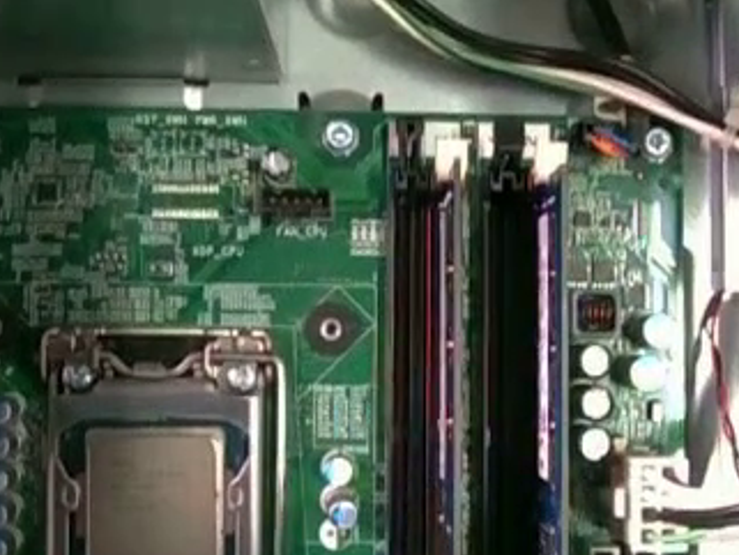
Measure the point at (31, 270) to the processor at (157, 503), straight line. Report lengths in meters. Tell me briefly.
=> About 0.059 m apart.
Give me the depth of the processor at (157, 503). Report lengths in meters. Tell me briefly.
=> The depth is 0.196 m.
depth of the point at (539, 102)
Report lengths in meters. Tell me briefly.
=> Maybe 0.215 m.
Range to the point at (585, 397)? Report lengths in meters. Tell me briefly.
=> Approximately 0.194 m.
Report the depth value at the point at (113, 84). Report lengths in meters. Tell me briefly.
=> Looks like 0.215 m.
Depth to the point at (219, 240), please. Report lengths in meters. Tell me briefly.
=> The point at (219, 240) sits about 0.207 m away.
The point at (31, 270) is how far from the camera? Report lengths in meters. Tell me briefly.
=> Roughly 0.206 m from the viewpoint.
